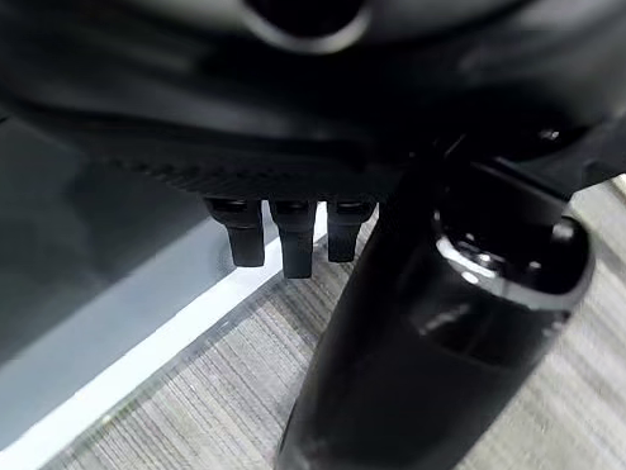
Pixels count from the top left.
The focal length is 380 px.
[request] Find the distance between the point at 197,17 and the camera. No need to be exact.
[reply] 0.05m
[request] Find the distance between the point at 322,190 and the camera. No need to be exact.
[reply] 0.07m
[request] Find the distance between the point at 593,321 and the camera. No need to be exact.
[reply] 0.59m
[request] Find the distance between the point at 205,176 and the camera. No need to be exact.
[reply] 0.07m
